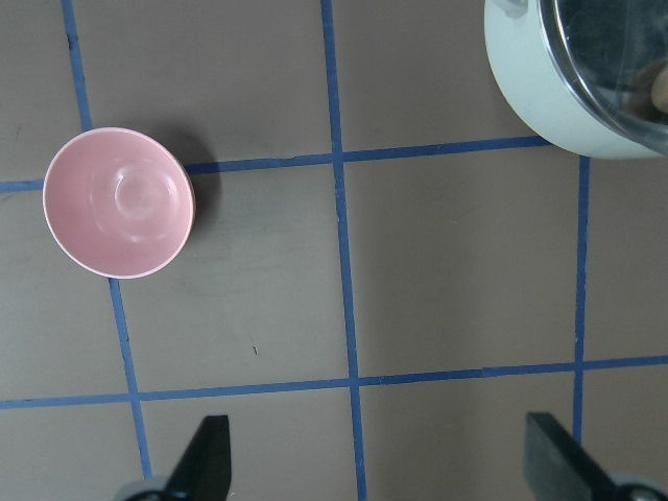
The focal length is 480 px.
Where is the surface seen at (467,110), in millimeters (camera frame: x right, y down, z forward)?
(123, -133, 461)

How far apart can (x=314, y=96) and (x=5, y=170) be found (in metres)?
0.32

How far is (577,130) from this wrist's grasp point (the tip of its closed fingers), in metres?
0.33

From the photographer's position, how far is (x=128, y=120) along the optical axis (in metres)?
0.47

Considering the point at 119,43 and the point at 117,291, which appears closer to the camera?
the point at 119,43

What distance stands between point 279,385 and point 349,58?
0.34 metres

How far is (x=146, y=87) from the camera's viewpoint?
1.509ft

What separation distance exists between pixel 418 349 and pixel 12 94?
47.6cm

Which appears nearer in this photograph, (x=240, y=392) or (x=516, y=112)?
(x=516, y=112)

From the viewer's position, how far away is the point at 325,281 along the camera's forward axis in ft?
1.63

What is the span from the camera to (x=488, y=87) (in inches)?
17.94

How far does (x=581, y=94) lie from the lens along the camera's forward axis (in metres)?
0.35

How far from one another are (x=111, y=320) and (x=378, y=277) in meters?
0.28

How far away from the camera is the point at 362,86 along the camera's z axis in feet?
1.50

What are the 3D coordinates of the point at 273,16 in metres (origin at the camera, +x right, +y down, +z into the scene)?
(-0.060, -0.216, 0.446)

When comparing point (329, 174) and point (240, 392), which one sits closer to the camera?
point (329, 174)

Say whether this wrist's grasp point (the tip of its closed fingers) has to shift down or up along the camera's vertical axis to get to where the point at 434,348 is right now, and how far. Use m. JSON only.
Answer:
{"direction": "down", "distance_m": 0.046}

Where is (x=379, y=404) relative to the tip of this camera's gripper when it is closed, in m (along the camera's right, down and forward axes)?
(0.032, 0.109, 0.363)

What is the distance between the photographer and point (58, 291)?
50.3cm

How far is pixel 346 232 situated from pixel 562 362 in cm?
26.9

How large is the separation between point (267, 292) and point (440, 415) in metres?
0.23

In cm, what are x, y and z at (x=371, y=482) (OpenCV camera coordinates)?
(3.7, 26.3, 54.3)

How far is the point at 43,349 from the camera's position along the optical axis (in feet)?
1.69

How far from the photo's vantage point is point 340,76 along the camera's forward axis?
17.96 inches

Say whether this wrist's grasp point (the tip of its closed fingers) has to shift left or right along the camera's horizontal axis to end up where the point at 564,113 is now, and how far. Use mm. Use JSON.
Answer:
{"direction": "right", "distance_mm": 166}
